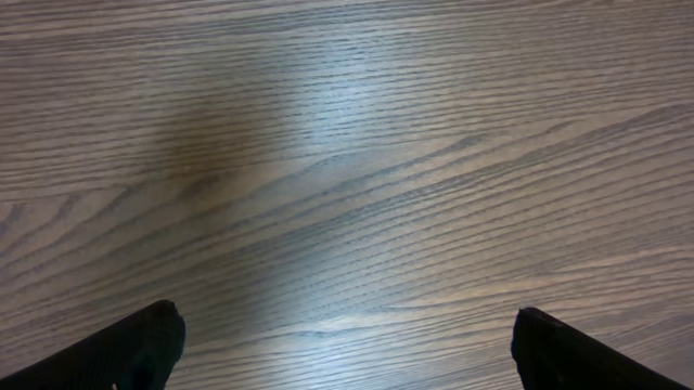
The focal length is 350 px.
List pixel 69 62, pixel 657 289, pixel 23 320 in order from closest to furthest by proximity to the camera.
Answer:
pixel 69 62
pixel 23 320
pixel 657 289

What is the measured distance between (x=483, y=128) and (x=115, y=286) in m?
0.275

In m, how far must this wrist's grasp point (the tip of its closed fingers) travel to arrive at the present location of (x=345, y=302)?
0.173

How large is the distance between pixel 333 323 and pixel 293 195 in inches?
4.04

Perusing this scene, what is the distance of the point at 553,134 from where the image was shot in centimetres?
26.1

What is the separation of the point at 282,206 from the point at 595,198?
0.807ft

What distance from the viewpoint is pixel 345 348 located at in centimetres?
27.0

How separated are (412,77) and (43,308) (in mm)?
287

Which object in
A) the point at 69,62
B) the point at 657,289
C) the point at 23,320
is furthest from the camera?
the point at 657,289

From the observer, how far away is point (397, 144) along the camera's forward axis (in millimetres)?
244

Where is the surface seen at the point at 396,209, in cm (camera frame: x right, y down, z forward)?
(3.4, 1.0, 25.4)

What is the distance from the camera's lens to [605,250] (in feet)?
0.956

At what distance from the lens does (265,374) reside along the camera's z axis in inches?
10.39

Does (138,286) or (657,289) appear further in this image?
(657,289)

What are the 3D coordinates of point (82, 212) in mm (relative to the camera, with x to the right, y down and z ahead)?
(-167, 11, 220)

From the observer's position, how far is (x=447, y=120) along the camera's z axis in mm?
246

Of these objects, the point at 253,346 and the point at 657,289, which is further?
the point at 657,289

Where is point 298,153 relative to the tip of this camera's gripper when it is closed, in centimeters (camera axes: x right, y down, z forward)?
(-3.2, -6.2, 13.9)

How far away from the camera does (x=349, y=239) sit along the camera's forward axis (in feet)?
0.829

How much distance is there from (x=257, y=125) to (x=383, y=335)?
0.599ft

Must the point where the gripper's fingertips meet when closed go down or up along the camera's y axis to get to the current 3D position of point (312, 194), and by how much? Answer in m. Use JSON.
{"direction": "up", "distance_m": 0.035}

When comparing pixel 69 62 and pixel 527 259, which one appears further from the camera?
pixel 527 259

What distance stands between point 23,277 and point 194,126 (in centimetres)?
14.6

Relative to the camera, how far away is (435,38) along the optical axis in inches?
9.17

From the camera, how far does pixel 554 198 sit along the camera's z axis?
273mm

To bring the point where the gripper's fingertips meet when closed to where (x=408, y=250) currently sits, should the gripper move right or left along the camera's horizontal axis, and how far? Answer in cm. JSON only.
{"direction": "right", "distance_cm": 4.5}

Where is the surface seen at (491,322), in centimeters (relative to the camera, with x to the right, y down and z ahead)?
(11.8, 10.4, 28.8)
